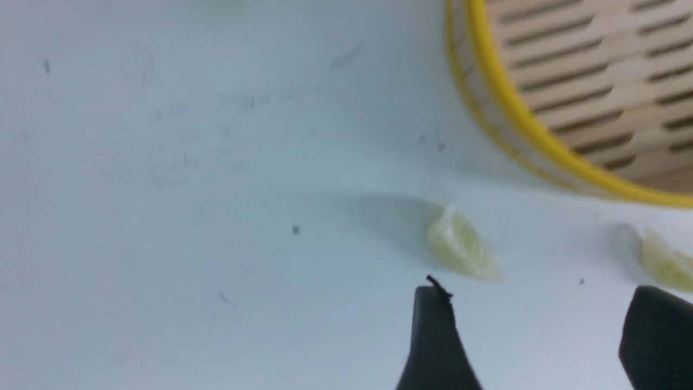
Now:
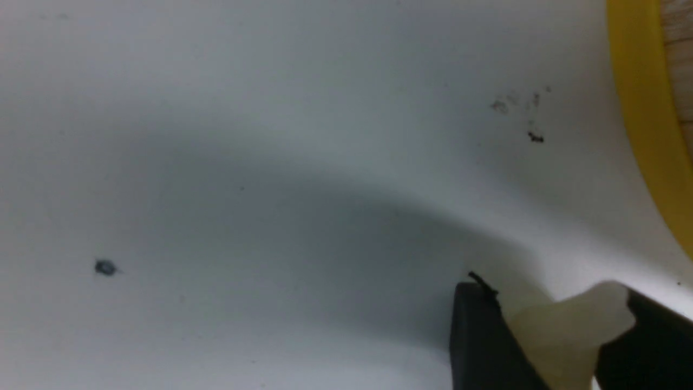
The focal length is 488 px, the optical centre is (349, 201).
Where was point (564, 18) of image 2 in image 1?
[429, 125]
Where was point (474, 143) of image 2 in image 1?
[407, 182]
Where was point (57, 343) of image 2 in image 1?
[285, 287]
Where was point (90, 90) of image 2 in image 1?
[274, 206]
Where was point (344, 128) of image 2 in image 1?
[356, 192]
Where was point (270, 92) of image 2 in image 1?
[328, 188]
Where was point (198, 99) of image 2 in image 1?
[306, 198]
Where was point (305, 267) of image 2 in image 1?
[357, 244]
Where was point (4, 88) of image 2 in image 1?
[251, 213]
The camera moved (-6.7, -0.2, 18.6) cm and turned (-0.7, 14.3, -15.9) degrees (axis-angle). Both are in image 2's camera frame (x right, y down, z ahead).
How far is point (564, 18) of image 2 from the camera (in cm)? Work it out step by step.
Match in image 1: (429, 125)
Lens distortion: small
Without the rotation = (429, 125) rotated by (0.7, -14.3, 15.9) degrees = (326, 128)
Parallax in x = 326 - 564 = -238 px
Pixels from centre = 326 - 349 = -23 px
Depth = (focal length * move right - pixels from centre * move ahead) / parallax = (488 * (-6.7) - (-23) * 18.6) / (-238) = (-3269.6 - (-427.8)) / (-238) = -2841.8 / (-238) = 11.9 cm
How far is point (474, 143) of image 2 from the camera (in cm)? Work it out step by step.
Match in image 1: (407, 182)
Lens distortion: small
Without the rotation = (407, 182) rotated by (0.7, -14.3, 15.9) degrees = (290, 176)
Parallax in x = 290 - 474 = -184 px
Pixels from centre = 290 - 349 = -59 px
Depth = (focal length * move right - pixels from centre * move ahead) / parallax = (488 * (-6.7) - (-59) * 18.6) / (-184) = (-3269.6 - (-1097.4)) / (-184) = -2172.2 / (-184) = 11.8 cm
